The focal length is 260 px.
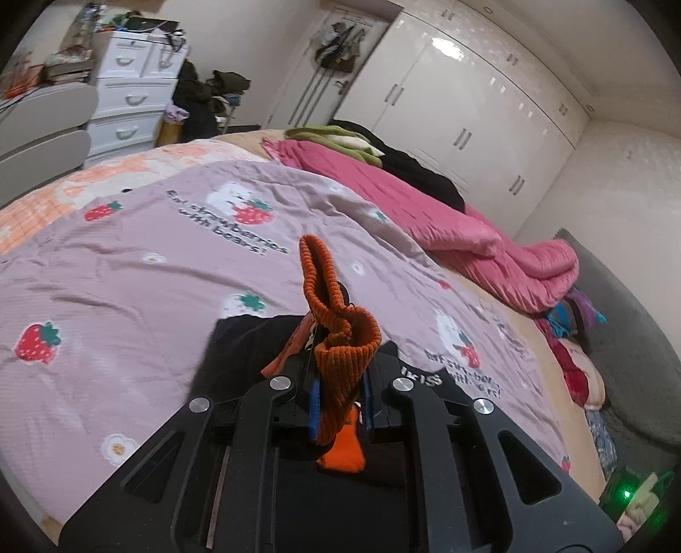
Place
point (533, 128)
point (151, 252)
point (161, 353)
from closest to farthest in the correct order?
point (161, 353), point (151, 252), point (533, 128)

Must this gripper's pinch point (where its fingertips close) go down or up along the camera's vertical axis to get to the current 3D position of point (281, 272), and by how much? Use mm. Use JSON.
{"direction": "up", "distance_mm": 33}

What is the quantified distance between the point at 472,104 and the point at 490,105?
0.688 feet

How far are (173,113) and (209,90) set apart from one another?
371 mm

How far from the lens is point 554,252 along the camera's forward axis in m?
1.244

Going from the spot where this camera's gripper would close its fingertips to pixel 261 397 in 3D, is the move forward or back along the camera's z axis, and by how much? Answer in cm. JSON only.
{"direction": "back", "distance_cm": 6.1}

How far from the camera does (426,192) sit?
1021 mm

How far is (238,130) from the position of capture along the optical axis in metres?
2.576

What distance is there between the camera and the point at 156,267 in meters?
0.291

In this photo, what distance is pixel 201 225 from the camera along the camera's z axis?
403mm

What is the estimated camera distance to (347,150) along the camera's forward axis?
3.414ft

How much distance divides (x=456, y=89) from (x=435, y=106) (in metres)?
0.314

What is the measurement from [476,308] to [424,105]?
86.46 inches

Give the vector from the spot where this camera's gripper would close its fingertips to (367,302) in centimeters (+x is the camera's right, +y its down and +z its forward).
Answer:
(5.2, 2.4, 35.9)

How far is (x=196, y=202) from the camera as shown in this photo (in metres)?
0.437

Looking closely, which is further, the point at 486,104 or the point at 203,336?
the point at 486,104

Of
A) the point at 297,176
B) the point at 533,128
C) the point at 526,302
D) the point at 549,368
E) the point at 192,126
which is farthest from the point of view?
the point at 533,128

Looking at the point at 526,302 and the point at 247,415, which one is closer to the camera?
the point at 247,415

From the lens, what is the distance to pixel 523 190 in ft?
7.452

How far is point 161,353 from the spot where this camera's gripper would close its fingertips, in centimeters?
22.0

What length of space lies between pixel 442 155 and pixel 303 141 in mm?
1844

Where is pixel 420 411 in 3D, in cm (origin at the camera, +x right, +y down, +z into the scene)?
(2.2, 3.8, 6.3)

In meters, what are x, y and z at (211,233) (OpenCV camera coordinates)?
(-0.219, -0.064, 0.405)

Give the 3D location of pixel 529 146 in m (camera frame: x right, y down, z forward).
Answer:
(2.010, -1.327, 2.009)

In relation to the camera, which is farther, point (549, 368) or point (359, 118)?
point (359, 118)

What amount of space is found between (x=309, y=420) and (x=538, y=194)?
325.2cm

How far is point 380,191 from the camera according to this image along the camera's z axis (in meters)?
0.859
